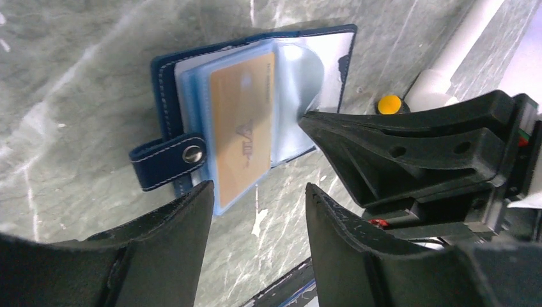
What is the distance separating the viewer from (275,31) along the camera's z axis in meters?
0.170

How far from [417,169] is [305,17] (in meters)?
0.116

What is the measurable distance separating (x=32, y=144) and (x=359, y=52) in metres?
0.226

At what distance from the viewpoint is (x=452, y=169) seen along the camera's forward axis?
0.421 ft

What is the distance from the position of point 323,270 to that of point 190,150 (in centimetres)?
8.5

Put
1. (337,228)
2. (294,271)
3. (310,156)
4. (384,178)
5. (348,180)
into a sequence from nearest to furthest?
(337,228) < (384,178) < (348,180) < (310,156) < (294,271)

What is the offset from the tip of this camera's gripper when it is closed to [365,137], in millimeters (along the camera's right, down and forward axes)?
(65, -28, 21)

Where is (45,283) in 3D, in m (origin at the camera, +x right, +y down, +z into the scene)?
(-0.035, 0.020, 0.042)

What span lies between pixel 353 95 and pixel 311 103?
0.200 feet

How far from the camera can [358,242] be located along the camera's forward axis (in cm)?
7.2

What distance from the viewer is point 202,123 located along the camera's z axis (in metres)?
0.143

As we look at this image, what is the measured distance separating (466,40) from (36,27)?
35.7 cm

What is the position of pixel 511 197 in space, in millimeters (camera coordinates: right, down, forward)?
(107, 19, 121)

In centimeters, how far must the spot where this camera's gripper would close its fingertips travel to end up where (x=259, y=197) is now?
9.2

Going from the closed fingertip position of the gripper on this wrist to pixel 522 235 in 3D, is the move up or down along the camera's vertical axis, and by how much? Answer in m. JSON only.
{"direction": "down", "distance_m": 0.023}

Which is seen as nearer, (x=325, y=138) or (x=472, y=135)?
(x=472, y=135)

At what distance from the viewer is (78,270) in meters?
0.047

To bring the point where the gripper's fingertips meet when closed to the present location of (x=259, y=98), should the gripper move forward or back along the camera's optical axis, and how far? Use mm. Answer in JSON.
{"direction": "forward", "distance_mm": 21}

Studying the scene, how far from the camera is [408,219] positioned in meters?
0.164

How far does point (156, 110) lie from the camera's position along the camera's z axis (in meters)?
0.139

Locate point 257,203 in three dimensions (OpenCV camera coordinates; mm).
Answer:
(-11, 42, 241)

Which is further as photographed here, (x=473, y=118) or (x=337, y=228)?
(x=473, y=118)

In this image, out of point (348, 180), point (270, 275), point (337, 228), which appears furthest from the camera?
point (270, 275)

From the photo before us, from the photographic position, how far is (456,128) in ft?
0.473

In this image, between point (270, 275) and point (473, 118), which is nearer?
point (473, 118)

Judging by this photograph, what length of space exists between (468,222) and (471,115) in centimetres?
5.4

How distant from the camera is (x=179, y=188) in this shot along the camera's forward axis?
0.531ft
